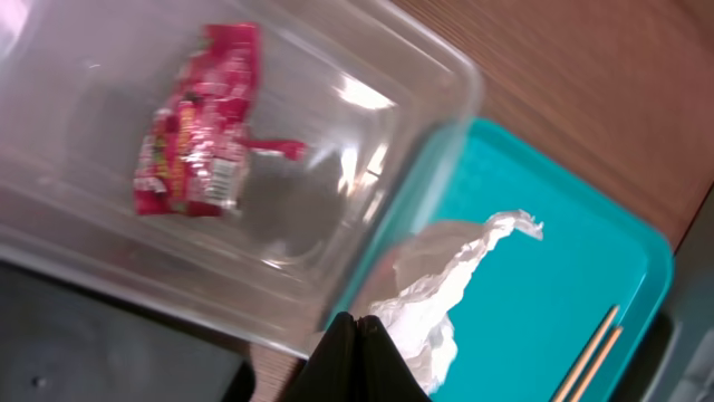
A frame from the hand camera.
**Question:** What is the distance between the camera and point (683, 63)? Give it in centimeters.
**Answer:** 35.3

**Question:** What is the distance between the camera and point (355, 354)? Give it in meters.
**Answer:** 0.077

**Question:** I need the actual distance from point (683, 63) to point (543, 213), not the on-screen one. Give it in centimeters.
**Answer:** 21.0

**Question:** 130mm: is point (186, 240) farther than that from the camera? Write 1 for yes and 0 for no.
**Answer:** 1

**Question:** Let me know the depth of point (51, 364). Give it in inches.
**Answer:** 10.1

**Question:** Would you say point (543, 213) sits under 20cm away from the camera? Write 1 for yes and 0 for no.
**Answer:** 0

